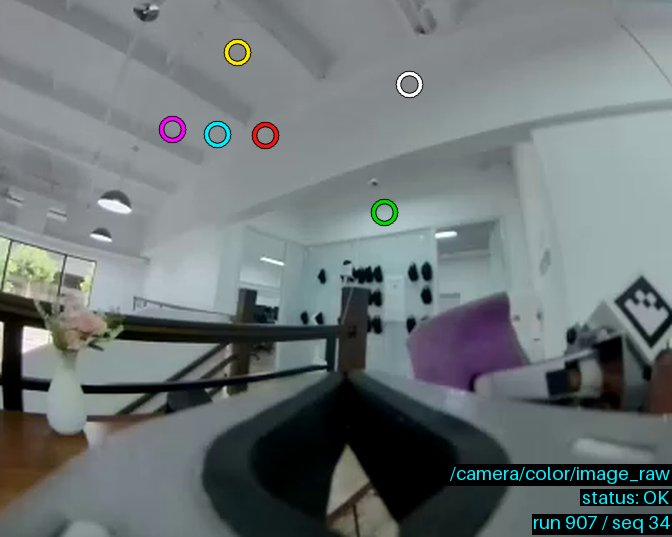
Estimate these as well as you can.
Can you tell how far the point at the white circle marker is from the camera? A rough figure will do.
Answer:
~6 feet.
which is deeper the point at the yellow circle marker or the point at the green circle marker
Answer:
The point at the green circle marker.
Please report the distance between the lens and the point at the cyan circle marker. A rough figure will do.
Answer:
~12 feet.
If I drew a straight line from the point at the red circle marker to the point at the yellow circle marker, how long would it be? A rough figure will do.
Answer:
~4 feet.
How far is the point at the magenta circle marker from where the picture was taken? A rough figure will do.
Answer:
~11 feet.
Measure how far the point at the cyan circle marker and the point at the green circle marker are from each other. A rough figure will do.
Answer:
~11 feet.
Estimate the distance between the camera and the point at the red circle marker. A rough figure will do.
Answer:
~10 feet.
